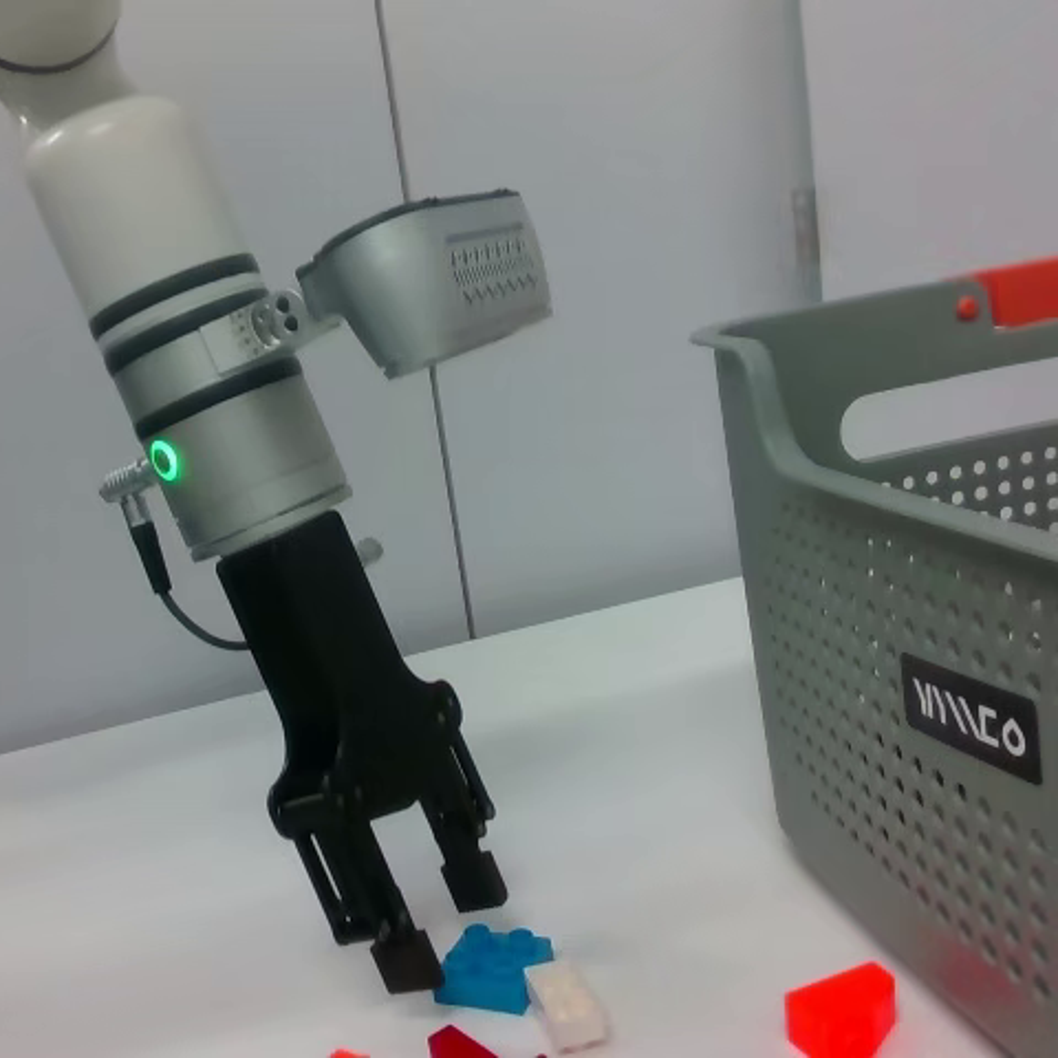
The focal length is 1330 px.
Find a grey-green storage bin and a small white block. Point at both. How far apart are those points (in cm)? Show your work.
Grey-green storage bin: at (898, 571), depth ≈ 36.3 cm
Small white block: at (569, 1012), depth ≈ 42.9 cm
Gap across the image ≈ 16.3 cm
Depth gap = 42.9 - 36.3 = 6.6 cm
Straight-line distance = sqrt(gap across the image^2 + depth gap^2) = sqrt(16.3^2 + 6.6^2) = 17.6 cm
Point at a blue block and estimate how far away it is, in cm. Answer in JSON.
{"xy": [488, 959], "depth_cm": 45.6}
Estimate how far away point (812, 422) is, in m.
0.51
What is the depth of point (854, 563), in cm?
38.6
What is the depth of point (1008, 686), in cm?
32.8
